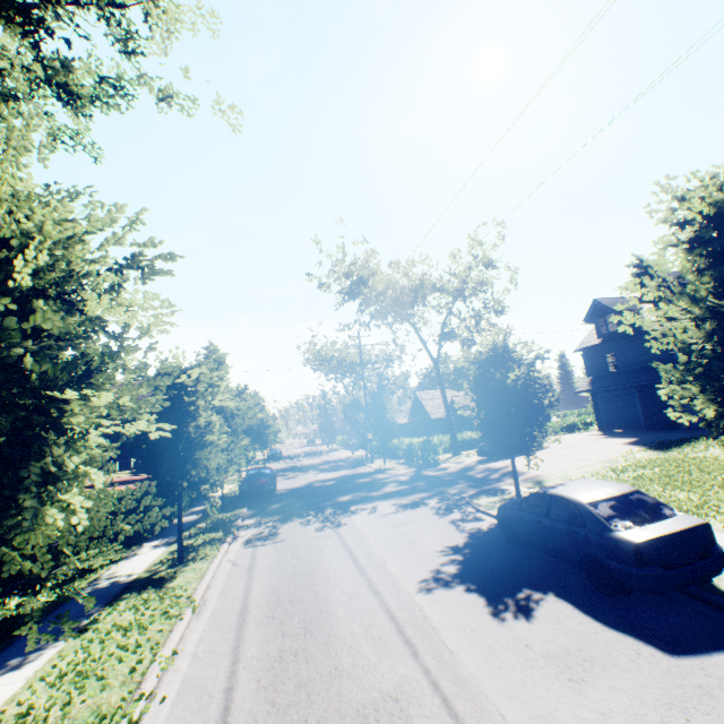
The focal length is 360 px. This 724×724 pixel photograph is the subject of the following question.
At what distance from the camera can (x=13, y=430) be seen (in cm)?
312

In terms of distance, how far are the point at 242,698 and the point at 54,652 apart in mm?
4203

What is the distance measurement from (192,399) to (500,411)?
9703 millimetres

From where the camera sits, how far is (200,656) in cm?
606

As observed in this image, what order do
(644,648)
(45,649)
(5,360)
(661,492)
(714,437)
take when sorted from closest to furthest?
(5,360), (644,648), (714,437), (45,649), (661,492)

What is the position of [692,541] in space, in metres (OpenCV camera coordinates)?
(5.60, 3.03, 6.12)

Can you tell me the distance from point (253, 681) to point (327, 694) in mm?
1206

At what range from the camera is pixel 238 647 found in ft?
20.3

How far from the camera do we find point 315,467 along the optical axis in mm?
35031

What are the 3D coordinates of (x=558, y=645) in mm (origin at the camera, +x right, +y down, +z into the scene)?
(2891, 4174, 5332)

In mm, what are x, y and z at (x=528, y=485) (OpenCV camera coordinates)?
(7569, 5619, 16422)

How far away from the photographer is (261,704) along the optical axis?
4816 millimetres

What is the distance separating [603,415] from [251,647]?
3173 cm

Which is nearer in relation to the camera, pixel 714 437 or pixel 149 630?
pixel 714 437

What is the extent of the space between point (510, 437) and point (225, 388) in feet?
44.2

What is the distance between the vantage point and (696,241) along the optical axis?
588 centimetres

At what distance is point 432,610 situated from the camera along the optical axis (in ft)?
21.9

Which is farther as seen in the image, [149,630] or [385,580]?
[385,580]

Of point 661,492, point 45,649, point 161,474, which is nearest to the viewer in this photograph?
point 45,649

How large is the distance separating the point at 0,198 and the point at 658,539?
10.4 m

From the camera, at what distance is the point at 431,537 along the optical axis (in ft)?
35.3

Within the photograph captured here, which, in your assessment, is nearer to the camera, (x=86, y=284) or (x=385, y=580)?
(x=86, y=284)

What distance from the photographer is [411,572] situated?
27.7 ft
